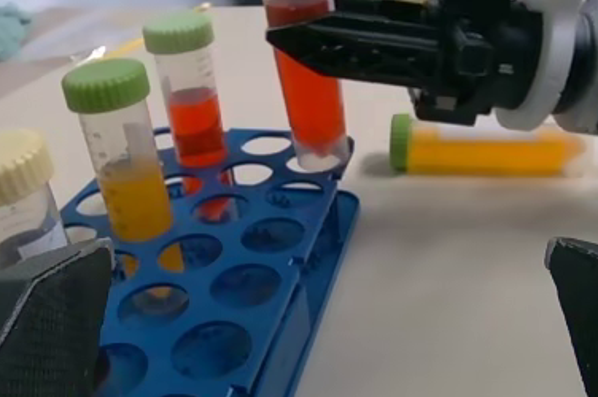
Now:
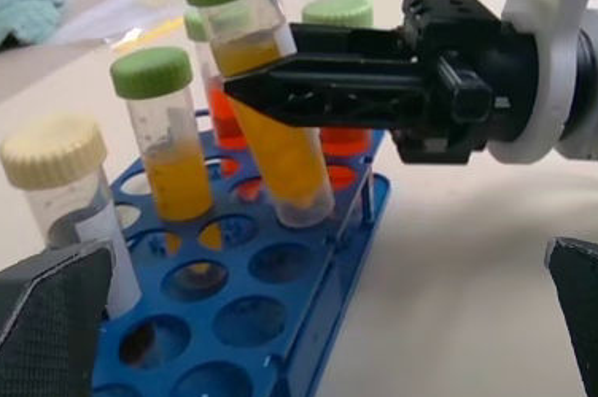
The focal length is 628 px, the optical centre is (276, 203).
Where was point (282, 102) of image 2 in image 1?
moved
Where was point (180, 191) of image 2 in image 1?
[138, 211]
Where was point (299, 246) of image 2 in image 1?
[265, 268]
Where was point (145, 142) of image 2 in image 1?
[100, 159]
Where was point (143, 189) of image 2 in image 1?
[99, 210]
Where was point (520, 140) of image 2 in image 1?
moved
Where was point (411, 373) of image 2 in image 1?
out of view
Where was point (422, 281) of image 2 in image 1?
[395, 303]
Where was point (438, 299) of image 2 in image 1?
[412, 321]
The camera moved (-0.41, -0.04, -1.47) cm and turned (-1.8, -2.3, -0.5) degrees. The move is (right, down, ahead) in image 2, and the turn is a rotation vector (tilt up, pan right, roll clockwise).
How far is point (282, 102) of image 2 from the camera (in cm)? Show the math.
Same point in image 1: it moved, so can't triangulate
Estimated depth ≈ 23.4 cm
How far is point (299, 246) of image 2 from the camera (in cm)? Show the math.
Same point in image 1: (265, 268)
Lens distortion: small
Corrected for the turn = (265, 268) rotated by (1.8, 2.3, 0.5) degrees = (290, 248)
Disparity in x = 290 − 299 = -9 px, too small to triangulate
Estimated depth ≈ 26.7 cm
